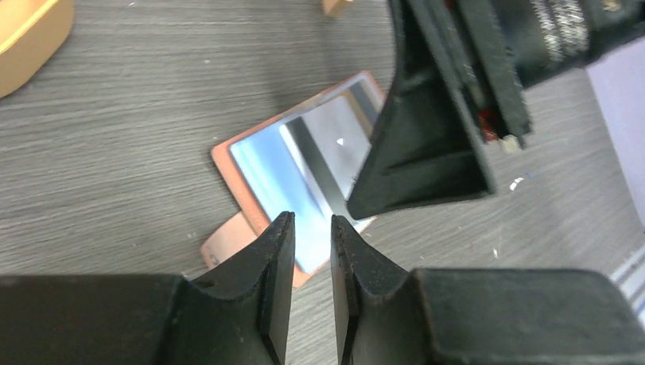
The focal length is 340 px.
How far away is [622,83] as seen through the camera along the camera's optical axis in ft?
1.69

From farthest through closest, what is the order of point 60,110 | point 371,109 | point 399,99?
1. point 371,109
2. point 60,110
3. point 399,99

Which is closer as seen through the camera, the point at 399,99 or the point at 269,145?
the point at 399,99

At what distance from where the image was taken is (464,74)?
136 millimetres

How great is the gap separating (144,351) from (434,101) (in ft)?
0.50

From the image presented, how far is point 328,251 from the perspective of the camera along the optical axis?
0.752 feet

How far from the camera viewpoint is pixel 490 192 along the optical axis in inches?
6.09

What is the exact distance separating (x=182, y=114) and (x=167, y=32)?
56 millimetres

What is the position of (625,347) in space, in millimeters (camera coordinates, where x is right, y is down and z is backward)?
(27, 15, -31)

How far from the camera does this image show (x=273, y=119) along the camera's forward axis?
236 millimetres

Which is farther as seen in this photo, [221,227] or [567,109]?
[567,109]

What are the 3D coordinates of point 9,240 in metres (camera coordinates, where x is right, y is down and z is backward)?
(-0.148, 0.027, -0.159)

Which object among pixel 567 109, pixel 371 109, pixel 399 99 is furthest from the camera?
pixel 567 109

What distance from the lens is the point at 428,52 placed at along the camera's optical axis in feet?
0.48

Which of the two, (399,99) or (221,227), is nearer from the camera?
(399,99)

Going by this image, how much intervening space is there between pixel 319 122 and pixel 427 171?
3.93 inches

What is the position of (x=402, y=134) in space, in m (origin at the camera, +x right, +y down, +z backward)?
(0.039, -0.023, -0.167)

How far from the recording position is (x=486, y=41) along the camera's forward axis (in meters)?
0.14

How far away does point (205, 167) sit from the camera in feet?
0.69

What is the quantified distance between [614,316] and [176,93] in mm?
225

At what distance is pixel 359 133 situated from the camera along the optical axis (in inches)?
10.38

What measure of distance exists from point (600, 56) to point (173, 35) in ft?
0.76

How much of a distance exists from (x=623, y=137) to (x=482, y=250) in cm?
39.5
